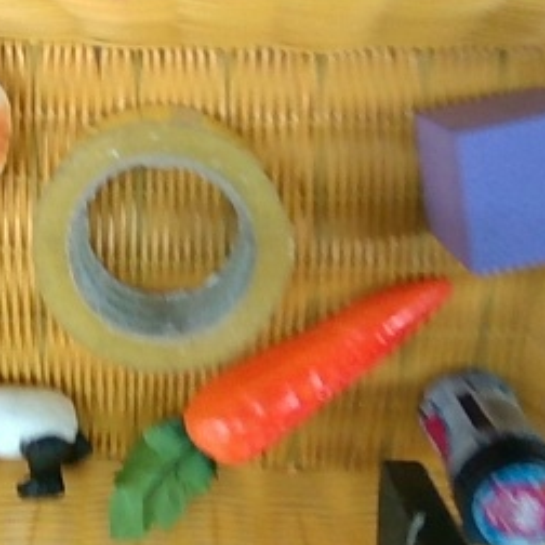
How much jaw opening does the tape located at (180, 329) require? Tell me briefly.
111 millimetres wide.

Estimate how far from the lens the basket located at (314, 55) is. Tell me briefly.
The basket located at (314, 55) sits about 387 millimetres away.

